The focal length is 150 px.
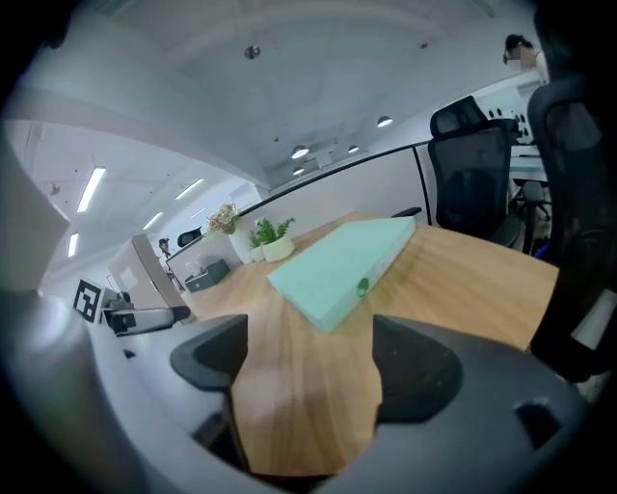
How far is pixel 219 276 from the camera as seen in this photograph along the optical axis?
25.97 inches

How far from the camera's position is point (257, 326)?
0.249 metres

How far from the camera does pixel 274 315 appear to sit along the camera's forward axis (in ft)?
0.871

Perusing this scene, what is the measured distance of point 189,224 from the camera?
418.9 centimetres

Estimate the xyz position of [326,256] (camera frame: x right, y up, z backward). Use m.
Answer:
(0.041, -0.028, -0.332)

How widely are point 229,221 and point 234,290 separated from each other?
0.325 m

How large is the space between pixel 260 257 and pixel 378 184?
746 mm

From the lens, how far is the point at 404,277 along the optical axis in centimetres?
21.7

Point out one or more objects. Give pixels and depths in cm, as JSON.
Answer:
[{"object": "case", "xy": [336, 265], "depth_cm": 27.4}]

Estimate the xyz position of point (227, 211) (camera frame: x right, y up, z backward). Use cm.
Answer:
(-36.6, 14.4, -59.4)

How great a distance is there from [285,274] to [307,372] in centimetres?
21.6

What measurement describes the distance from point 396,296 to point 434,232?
0.234m

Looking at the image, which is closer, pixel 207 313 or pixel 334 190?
pixel 207 313

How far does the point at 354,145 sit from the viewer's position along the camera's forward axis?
5310 mm

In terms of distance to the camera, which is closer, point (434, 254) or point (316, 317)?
point (316, 317)

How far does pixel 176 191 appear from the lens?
11.316ft

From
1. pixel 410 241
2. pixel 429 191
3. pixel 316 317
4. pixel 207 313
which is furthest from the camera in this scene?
pixel 429 191

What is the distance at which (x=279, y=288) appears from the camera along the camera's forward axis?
0.304 metres
